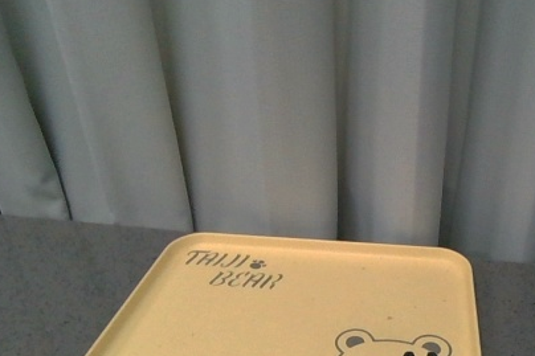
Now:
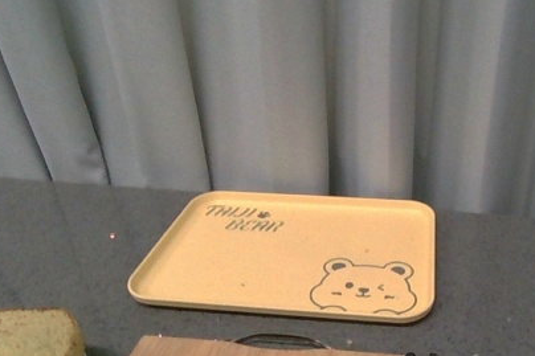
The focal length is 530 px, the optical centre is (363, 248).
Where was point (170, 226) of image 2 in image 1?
[139, 282]
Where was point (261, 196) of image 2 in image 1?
[255, 240]
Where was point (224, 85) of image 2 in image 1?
[209, 104]
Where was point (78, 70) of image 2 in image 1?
[28, 83]
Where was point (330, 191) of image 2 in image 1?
[339, 233]
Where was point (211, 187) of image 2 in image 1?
[193, 226]
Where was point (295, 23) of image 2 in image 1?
[301, 27]
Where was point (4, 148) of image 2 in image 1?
out of view
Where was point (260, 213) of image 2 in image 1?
[253, 263]
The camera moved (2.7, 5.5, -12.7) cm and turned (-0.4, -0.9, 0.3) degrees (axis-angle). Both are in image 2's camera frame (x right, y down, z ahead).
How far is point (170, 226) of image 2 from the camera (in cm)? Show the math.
Same point in image 1: (139, 282)
Lens distortion: small
Corrected for the turn = (139, 282) rotated by (0.4, 0.9, -0.3) degrees = (149, 279)
Disparity in y = 279 - 226 = 53 px
Pixels from centre = 279 - 248 = 31 px
Depth = (focal length · move down - pixels from centre · move ahead) / disparity = (530 · 5.5 - 31 · (-12.7)) / 53 = (2915 - (-393.7)) / 53 = 3308.7 / 53 = 62.4 cm
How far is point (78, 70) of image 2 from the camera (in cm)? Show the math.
Same point in image 1: (28, 83)
Lens distortion: small
Corrected for the turn = (28, 83) rotated by (0.4, 0.9, -0.3) degrees = (38, 82)
Disparity in x = 38 - 78 = -40 px
Pixels from centre = 38 - 363 = -325 px
Depth = (focal length · move right - pixels from centre · move ahead) / disparity = (530 · 2.7 - (-325) · (-12.7)) / (-40) = (1431 - 4127.5) / (-40) = -2696.5 / (-40) = 67.4 cm
